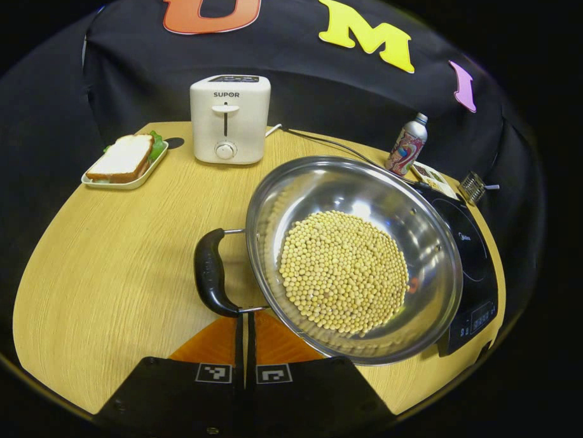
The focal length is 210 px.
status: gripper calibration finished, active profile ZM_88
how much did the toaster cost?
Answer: there's no way to tell its price from the photo.
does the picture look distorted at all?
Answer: yeah, it has a strong fisheye curve with dark edges around it.
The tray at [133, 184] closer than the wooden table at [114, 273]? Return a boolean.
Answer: False
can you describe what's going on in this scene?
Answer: it's a wooden table set up like a small kitchen, with a big shiny metal pan full of pale round beans in front of the gripper. behind it there's a white toaster, a sandwich on a plate and a patterned metal bottle, with a black cooktop off to the right. dark cloth hangs at the back with some colorful letters on it.
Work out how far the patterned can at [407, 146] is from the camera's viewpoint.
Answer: ~373 mm
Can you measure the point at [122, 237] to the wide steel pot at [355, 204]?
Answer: ~320 mm
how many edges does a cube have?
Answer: twelve edges
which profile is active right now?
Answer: the active profile is ZM_88.
